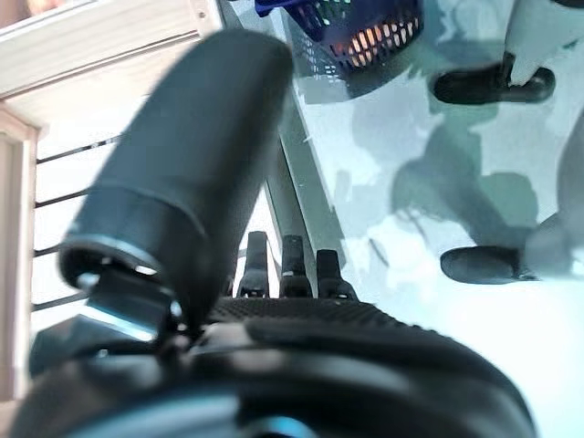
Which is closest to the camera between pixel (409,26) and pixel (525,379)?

Pixel (525,379).

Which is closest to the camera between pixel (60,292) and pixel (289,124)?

Pixel (60,292).

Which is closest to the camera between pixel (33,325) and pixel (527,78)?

Pixel (33,325).

